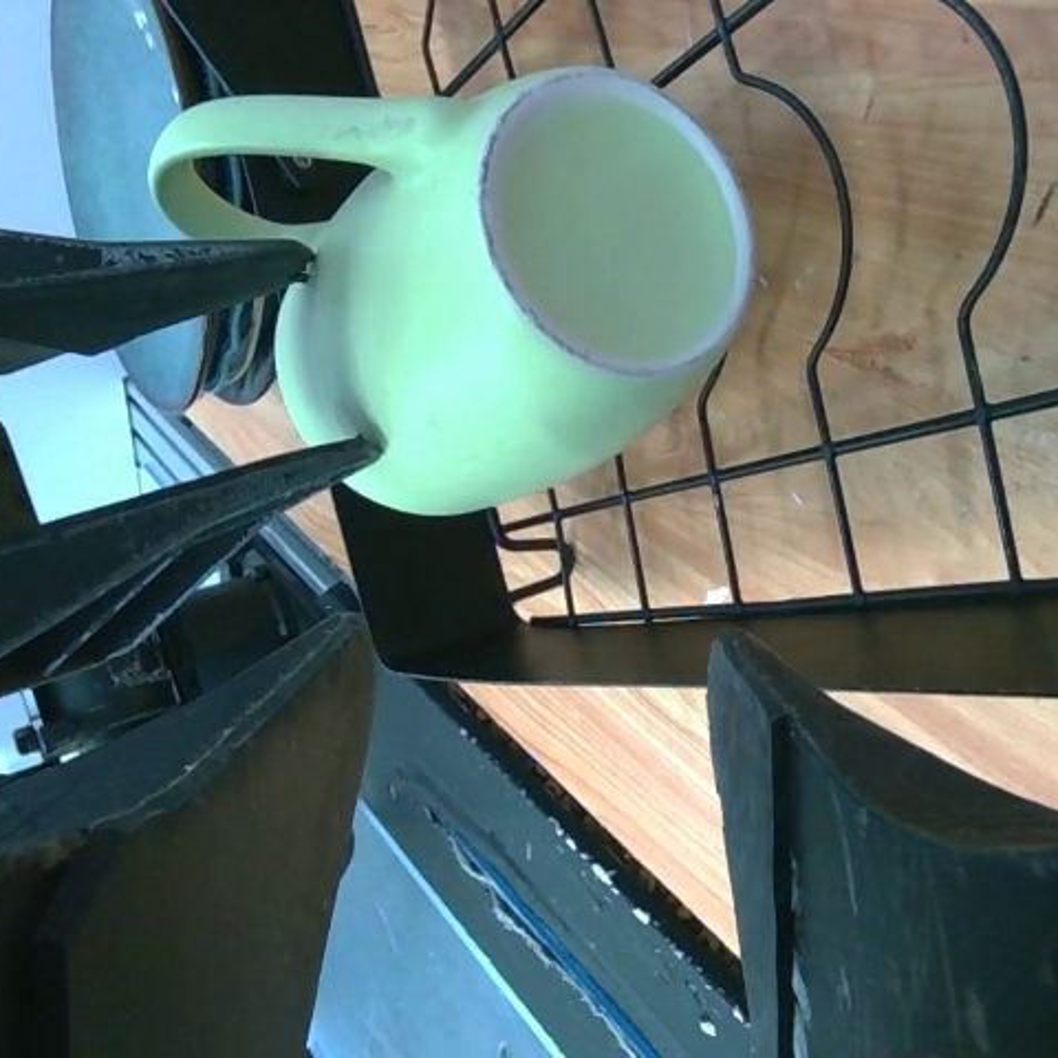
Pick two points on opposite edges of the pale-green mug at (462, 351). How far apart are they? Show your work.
Real span ≈ 7.9 cm
Opposite edges: (441, 100), (476, 508)
Span in the image = √((476 − 441)² + (508 − 100)²) = 409 px
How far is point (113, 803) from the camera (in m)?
0.08
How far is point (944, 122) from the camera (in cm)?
18.6
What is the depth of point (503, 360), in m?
0.16
